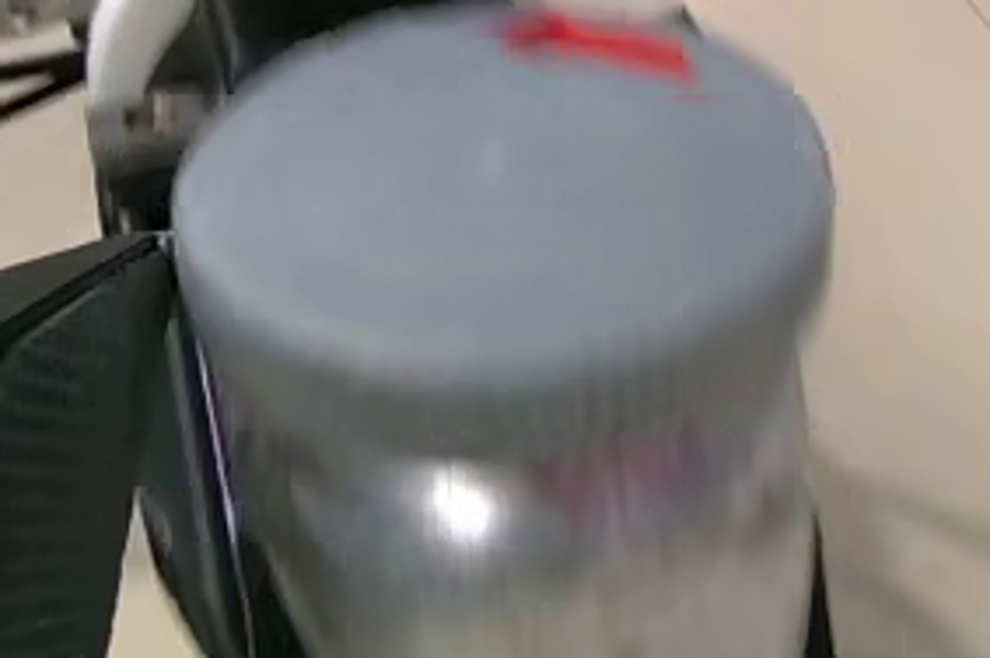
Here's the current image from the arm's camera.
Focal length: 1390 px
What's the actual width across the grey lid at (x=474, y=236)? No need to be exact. 2 in
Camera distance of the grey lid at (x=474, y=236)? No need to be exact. 3 in
